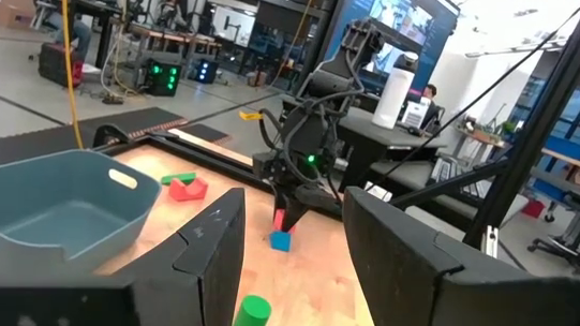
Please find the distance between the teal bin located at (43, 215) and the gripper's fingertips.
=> About 0.437 m.
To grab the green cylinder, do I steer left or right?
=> Left.
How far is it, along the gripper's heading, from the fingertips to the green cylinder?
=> About 0.156 m.
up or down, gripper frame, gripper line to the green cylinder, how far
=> Down 0.197 m.
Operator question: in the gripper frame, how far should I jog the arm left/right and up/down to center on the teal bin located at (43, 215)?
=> Left 0.284 m, down 0.174 m.
